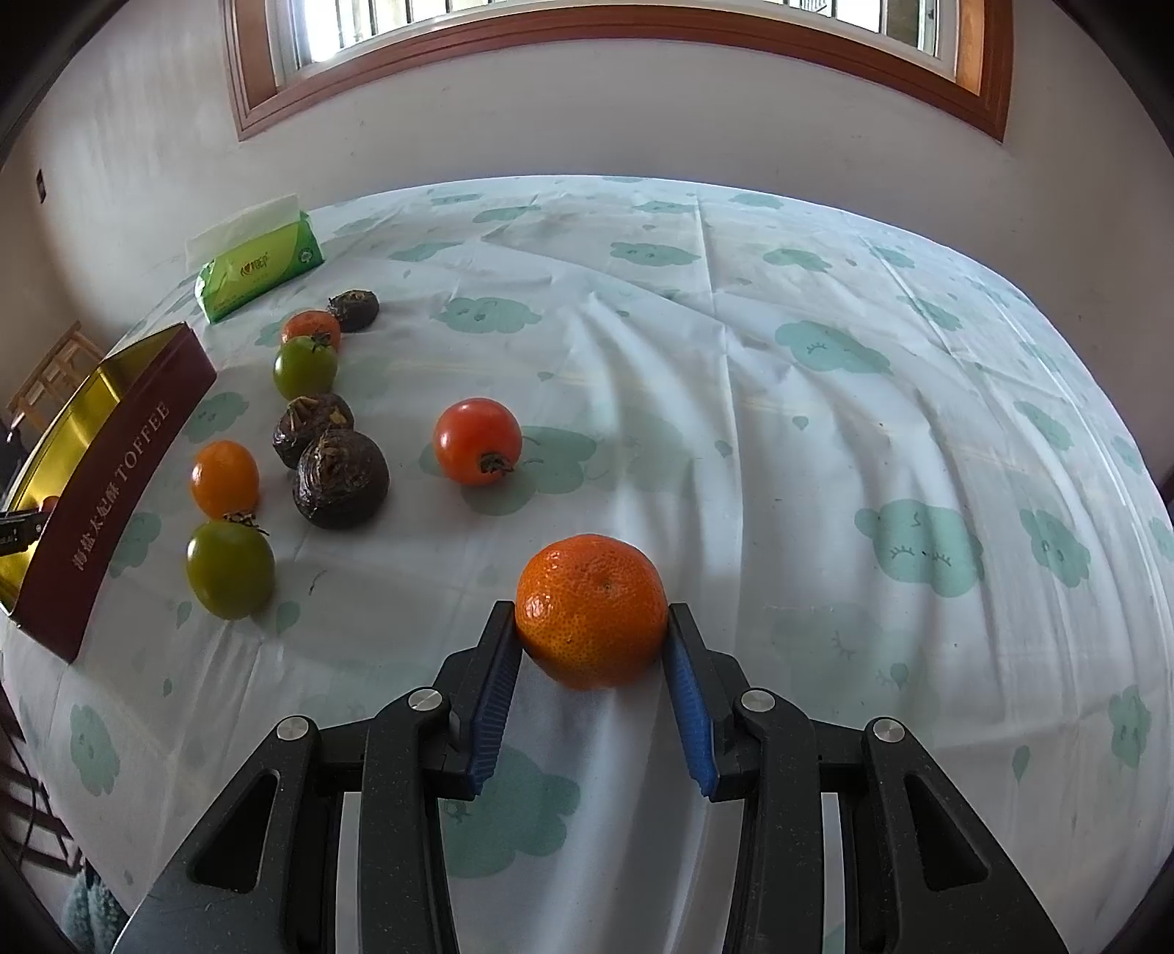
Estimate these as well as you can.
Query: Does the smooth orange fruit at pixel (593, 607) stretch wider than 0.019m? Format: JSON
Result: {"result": true}
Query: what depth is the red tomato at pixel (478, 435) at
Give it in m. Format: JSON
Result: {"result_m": 0.148}
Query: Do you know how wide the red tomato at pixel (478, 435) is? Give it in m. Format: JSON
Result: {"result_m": 0.031}
